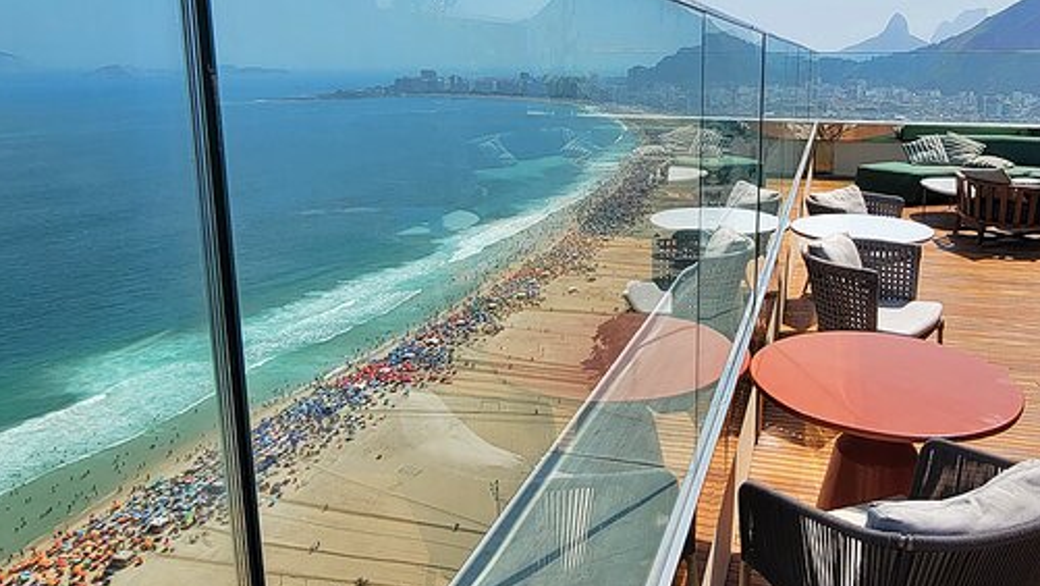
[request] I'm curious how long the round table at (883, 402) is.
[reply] 2.8ft
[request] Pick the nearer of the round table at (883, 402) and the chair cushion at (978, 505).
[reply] The chair cushion
